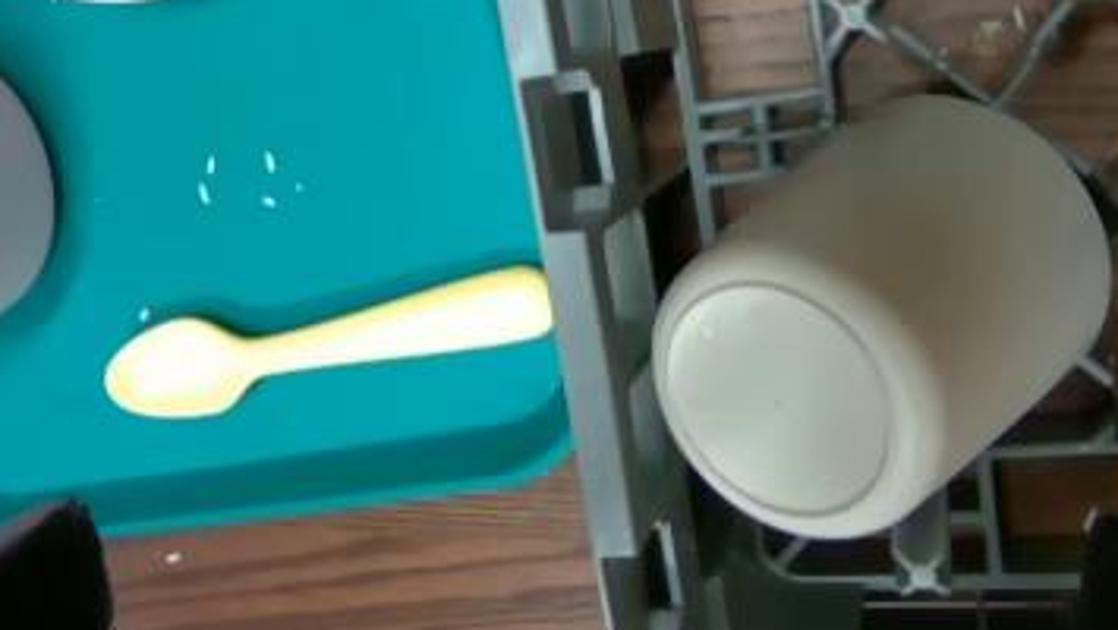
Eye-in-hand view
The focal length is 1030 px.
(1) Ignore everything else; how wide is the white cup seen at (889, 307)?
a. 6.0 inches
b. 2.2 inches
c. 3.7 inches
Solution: b.
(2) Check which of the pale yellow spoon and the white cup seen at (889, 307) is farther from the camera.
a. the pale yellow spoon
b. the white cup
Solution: a.
